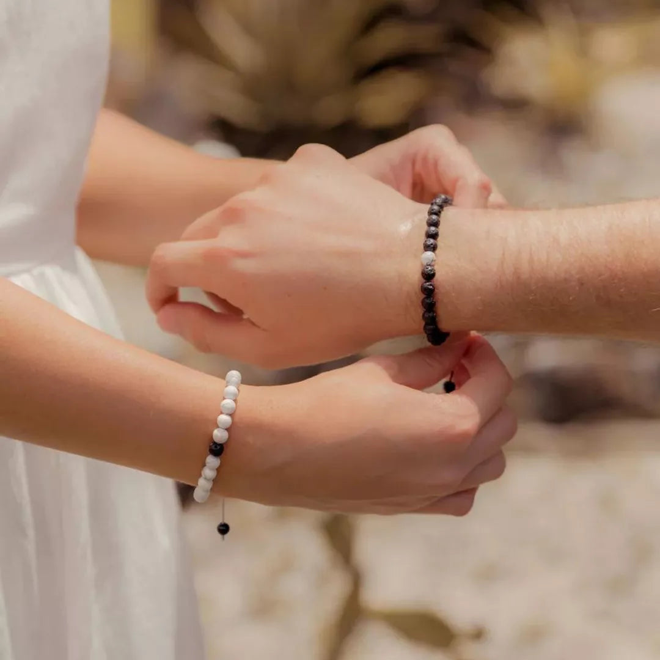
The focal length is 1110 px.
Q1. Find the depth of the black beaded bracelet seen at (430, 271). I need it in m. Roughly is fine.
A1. 0.57 meters

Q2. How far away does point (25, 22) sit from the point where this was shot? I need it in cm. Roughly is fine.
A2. 55 centimeters

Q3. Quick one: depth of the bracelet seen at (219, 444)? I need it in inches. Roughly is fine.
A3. 21 inches

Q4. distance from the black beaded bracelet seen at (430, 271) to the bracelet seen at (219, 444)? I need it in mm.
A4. 139 millimeters

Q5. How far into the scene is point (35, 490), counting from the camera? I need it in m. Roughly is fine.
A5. 0.58 meters

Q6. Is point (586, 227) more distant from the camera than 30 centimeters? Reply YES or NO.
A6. YES

